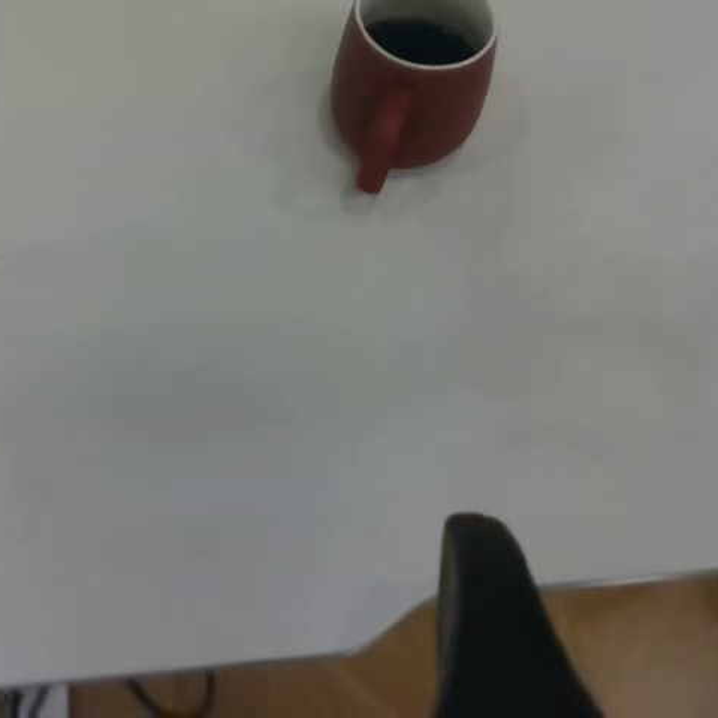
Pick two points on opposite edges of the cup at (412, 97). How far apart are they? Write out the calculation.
Actual size ~ 9.2 cm
Edges: (331, 97), (485, 97)
Size in pixels = 485 - 331 = 154 px
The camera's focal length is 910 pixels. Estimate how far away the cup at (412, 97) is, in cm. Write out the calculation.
Depth = focal length * actual size / size in pixels = 910 * 9.2 / 154 = 54.4 cm
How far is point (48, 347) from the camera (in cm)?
51.2
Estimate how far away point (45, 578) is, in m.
0.460
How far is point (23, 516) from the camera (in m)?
0.472
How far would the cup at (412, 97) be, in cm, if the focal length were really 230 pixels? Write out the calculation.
Depth = focal length * actual size / size in pixels = 230 * 9.2 / 154 = 13.7 cm
